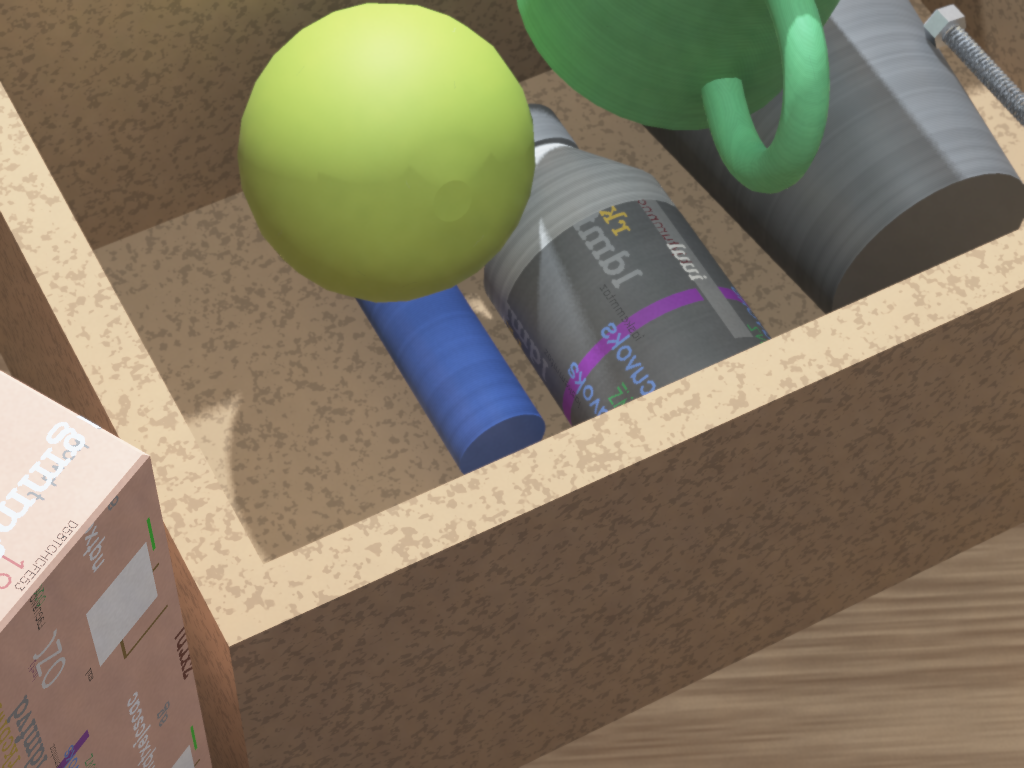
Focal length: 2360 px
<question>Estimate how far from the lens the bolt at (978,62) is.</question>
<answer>~0.592 m</answer>
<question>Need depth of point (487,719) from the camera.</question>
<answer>~0.532 m</answer>
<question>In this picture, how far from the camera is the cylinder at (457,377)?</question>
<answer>~0.593 m</answer>
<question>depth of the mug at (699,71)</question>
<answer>~0.545 m</answer>
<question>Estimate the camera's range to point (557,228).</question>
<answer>~0.586 m</answer>
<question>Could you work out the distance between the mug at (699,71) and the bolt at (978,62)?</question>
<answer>~0.088 m</answer>
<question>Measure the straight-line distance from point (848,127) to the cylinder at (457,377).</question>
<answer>~0.115 m</answer>
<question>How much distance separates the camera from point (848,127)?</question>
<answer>~0.579 m</answer>
